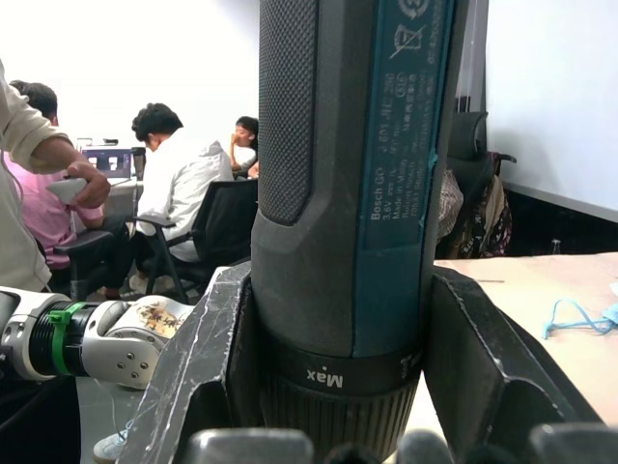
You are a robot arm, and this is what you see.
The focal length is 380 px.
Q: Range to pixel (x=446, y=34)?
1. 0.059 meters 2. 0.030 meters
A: 1
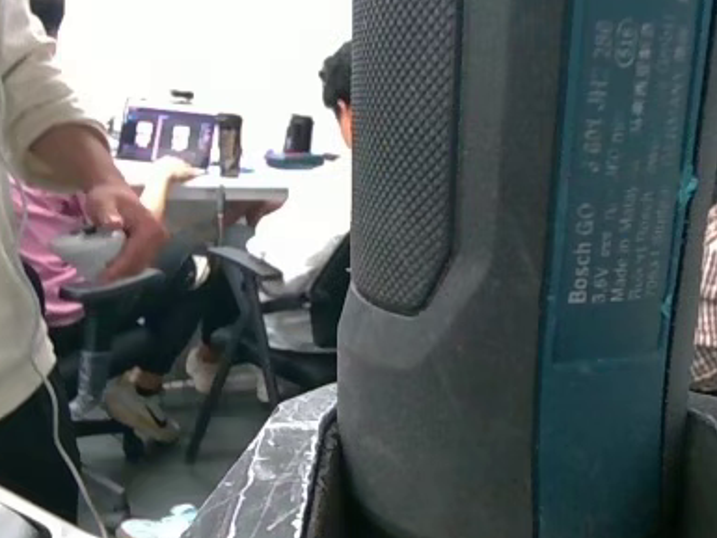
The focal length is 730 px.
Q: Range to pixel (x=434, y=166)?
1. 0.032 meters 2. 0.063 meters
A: 2
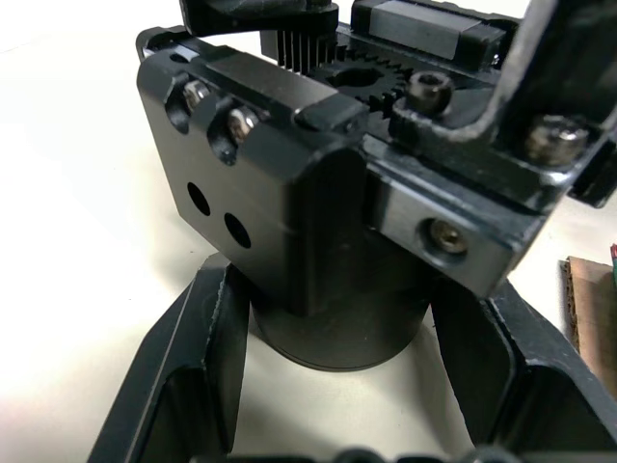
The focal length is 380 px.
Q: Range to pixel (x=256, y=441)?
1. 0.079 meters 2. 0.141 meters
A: 1
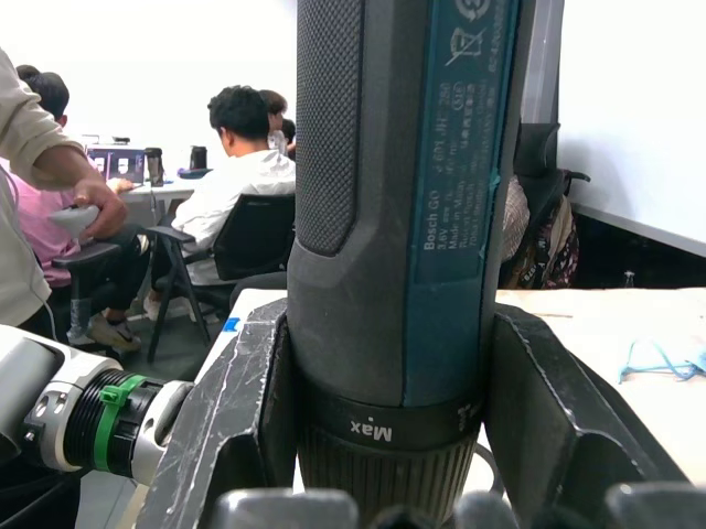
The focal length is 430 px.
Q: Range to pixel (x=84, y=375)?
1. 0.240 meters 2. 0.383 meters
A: 1
